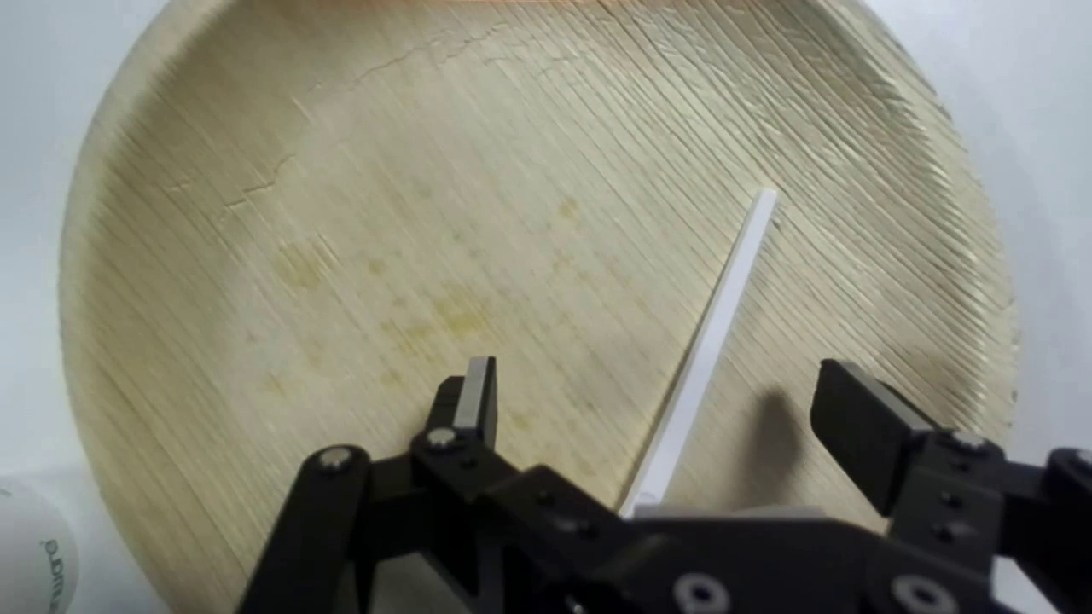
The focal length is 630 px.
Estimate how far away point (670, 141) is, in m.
0.18
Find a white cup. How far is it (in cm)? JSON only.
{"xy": [34, 546], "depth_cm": 18.4}
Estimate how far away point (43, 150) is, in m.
0.19
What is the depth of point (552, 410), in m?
0.19
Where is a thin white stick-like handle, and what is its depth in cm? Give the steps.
Location: (712, 341)
Edge pixels: (641, 505), (776, 191)
Size in pixels = sqrt((776 - 641)^2 + (505 - 191)^2) = 342 px
Real size: about 9.9 cm
Depth = focal length * real size / size in pixels = 630 * 9.9 / 342 = 18.2 cm
